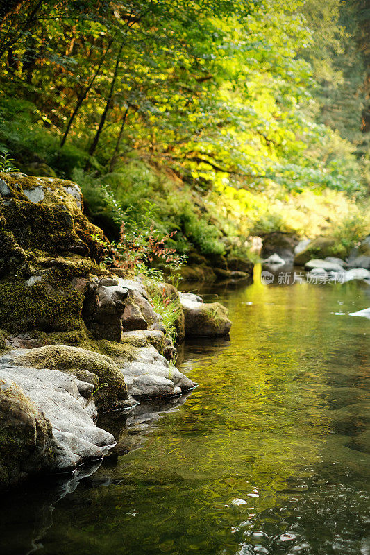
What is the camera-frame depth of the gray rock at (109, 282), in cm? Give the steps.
Edge pixels: (98, 282), (118, 281)
True size across the view ≈ 23.8 cm
Size in pixels = √((118 - 98)² + (282 - 281)²) = 20 px
Focal length ≈ 490 px
Distance = focal length × true size / size in pixels = 490 × 23.8 / 20 = 583.1 cm
